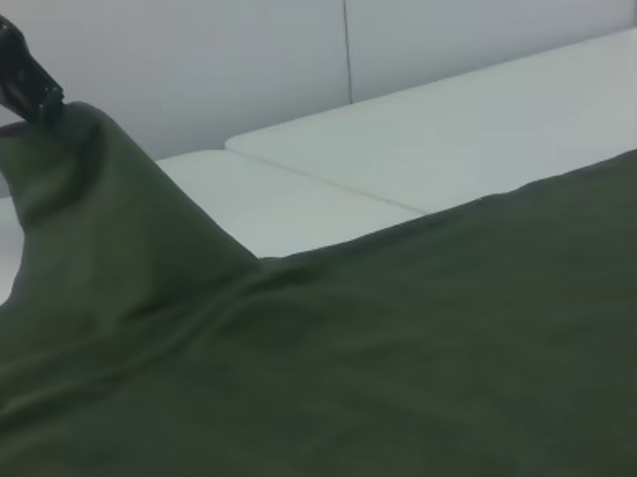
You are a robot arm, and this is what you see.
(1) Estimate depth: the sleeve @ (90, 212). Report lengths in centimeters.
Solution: 58.2 cm
